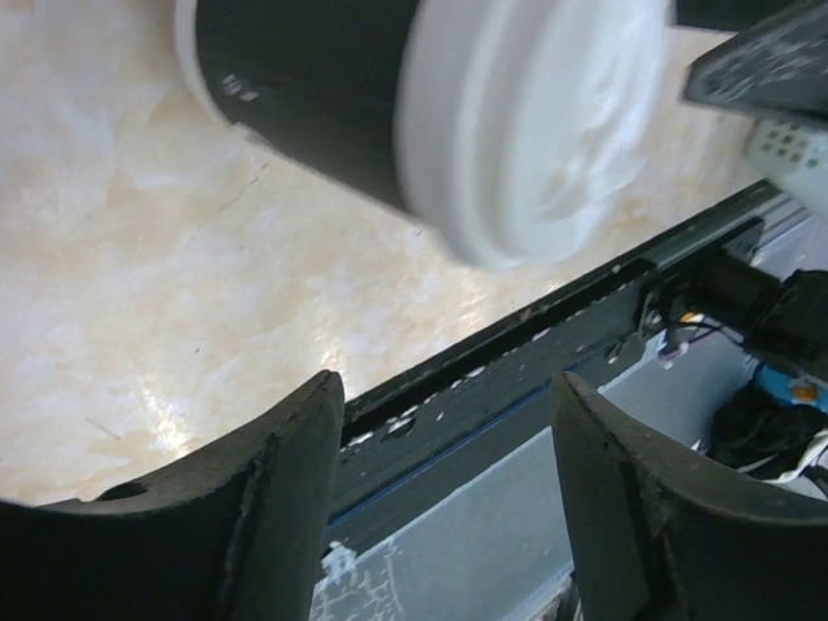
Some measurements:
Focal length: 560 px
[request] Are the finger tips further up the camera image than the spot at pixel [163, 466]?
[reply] Yes.
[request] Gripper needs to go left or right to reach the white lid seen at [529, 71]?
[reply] Confirmed: right.
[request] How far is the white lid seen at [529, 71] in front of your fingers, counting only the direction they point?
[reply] About 2 cm.
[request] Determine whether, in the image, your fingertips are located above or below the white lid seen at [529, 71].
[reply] The fingertips appear below the white lid seen at [529, 71] in the image.
